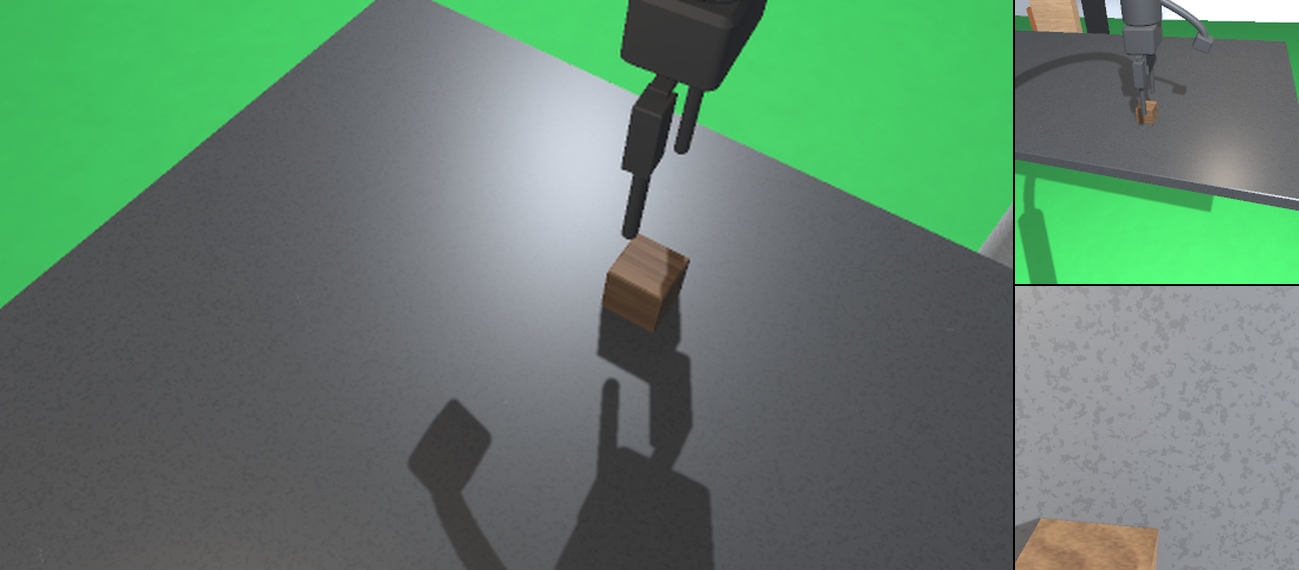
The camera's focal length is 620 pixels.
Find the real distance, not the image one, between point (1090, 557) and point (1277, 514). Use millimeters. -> About 67 mm, straight-line.
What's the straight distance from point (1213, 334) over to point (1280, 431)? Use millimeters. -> I'd say 40 mm.
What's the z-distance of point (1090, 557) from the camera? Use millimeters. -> 201 mm from the camera.
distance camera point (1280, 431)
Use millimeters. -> Roughly 207 mm.
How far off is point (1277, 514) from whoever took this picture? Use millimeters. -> About 217 mm from the camera.
